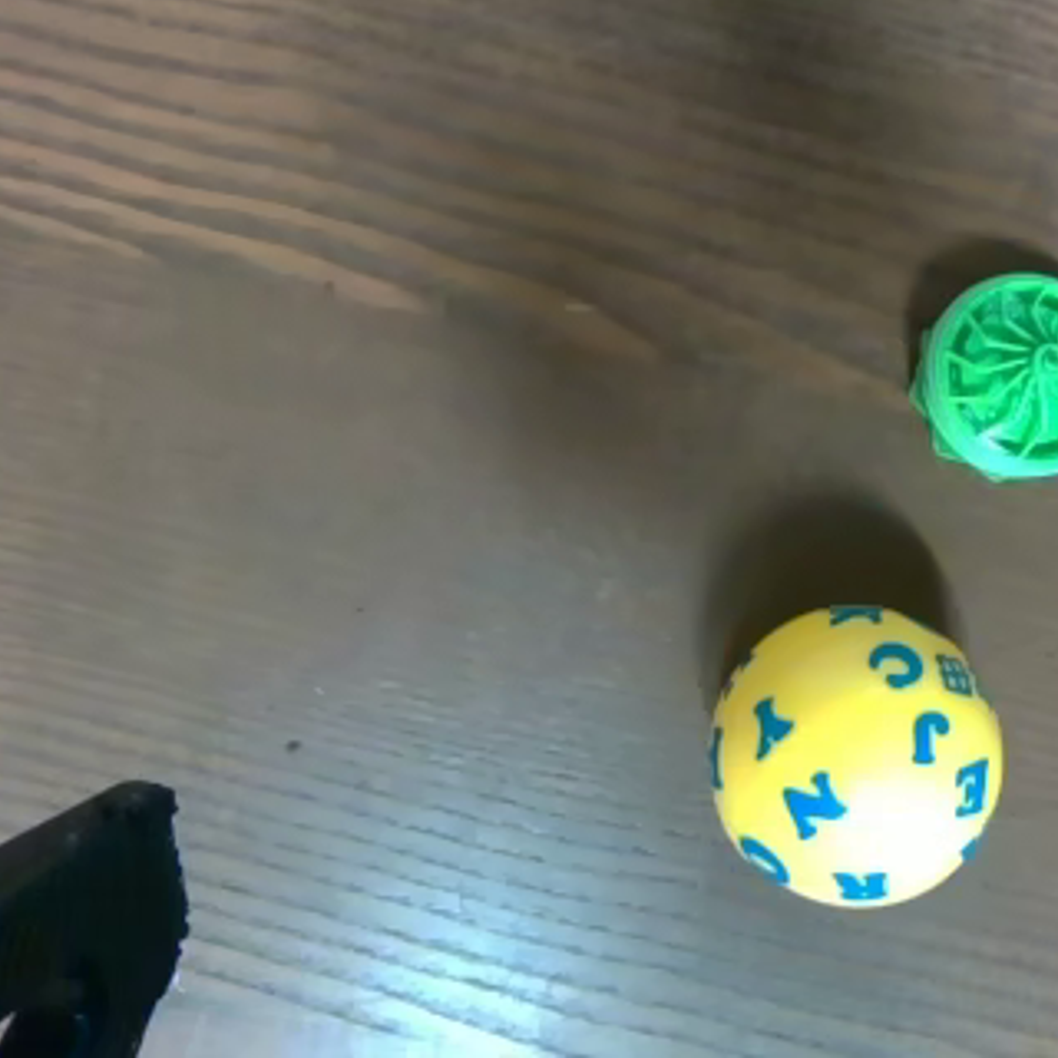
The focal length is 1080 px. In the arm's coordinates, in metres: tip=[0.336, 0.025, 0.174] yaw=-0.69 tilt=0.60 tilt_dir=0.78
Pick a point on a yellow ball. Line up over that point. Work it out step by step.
Yellow ball: pixel (861, 758)
Spot straight below the gripper: (620, 697)
Error right in the image ≈ 0.047 m
Error up in the image ≈ -0.007 m
Image right, in the arm's axes = (cos(yaw), sin(yaw)) = (cos(-0.69), sin(-0.69)) = (0.771, -0.637)
Image up, in the arm's axes = (-sin(yaw), cos(yaw)) = (0.637, 0.771)
Move = error right * image right + error up * image up = 0.047 * (0.771, -0.637) + (-0.007) * (0.637, 0.771) = (0.032, -0.035) m
Target = tip + move = (0.336, 0.025) + (0.032, -0.035) = (0.368, -0.010) m
Length of the move = sqrt(0.032^2 + (-0.035)^2) = 0.047 m
Lined up already (within 0.02 m)? 0.047 >= 0.02, so no
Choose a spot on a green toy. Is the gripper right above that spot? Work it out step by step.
Green toy: pixel (1023, 375)
Spot straight below the gripper: (620, 697)
Error right in the image ≈ 0.096 m
Error up in the image ≈ 0.080 m
Image right, in the arm's axes = (cos(yaw), sin(yaw)) = (cos(-0.69), sin(-0.69)) = (0.771, -0.637)
Image up, in the arm's axes = (-sin(yaw), cos(yaw)) = (0.637, 0.771)
Move = error right * image right + error up * image up = 0.096 * (0.771, -0.637) + 0.080 * (0.637, 0.771) = (0.125, 0.001) m
Target = tip + move = (0.336, 0.025) + (0.125, 0.001) = (0.461, 0.026) m
Length of the move = sqrt(0.125^2 + 0.001^2) = 0.125 m
Lined up (within 0.02 m)? 0.125 >= 0.02, so no
